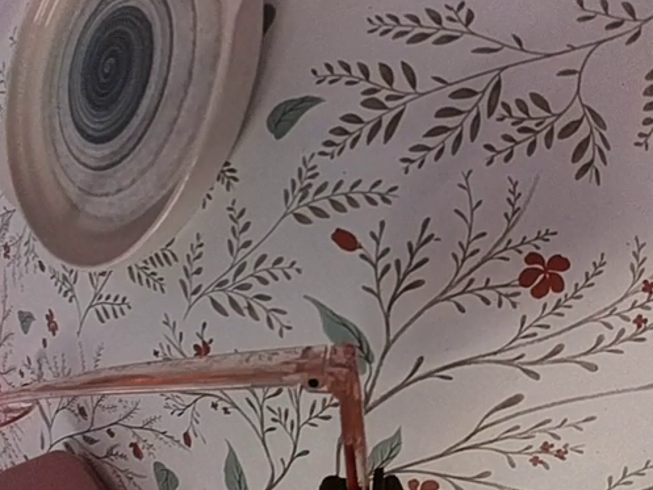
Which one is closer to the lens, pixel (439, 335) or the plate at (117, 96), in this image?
Pixel (439, 335) is closer to the camera.
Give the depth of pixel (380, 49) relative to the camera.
Looks like 134mm.
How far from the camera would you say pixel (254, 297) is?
Looks like 167mm.
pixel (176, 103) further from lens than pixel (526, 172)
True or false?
True
